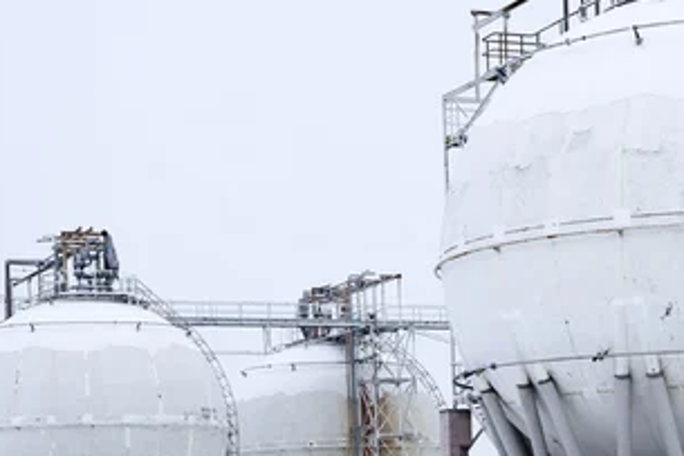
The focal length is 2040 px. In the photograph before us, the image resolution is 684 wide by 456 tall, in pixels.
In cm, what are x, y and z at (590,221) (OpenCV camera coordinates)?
(367, -10, 3001)

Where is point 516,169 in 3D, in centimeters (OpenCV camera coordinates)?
(268, -90, 3128)

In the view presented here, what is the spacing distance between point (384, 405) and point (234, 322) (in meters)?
5.01

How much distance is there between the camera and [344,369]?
5973 cm

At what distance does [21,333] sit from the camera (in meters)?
48.0

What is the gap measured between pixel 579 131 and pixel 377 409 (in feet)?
94.8

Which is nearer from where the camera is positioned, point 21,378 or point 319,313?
point 21,378

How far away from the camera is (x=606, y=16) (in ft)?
109

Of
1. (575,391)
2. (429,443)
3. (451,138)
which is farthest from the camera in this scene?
(429,443)

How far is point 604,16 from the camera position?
33272 mm

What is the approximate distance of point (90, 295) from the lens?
166ft

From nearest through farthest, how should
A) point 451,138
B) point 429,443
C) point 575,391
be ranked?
point 575,391 → point 451,138 → point 429,443

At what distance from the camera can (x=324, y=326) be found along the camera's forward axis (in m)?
58.2

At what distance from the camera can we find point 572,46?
107 feet

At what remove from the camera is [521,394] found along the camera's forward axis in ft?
103

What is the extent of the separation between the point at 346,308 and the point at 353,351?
98.7 inches

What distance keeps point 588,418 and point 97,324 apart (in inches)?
766

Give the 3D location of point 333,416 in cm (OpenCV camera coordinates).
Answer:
(-26, 546, 5918)

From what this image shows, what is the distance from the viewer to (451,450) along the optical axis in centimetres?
3731

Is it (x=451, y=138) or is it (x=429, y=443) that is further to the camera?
(x=429, y=443)

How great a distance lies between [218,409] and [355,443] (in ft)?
32.9

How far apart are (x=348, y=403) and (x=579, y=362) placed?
2920 centimetres
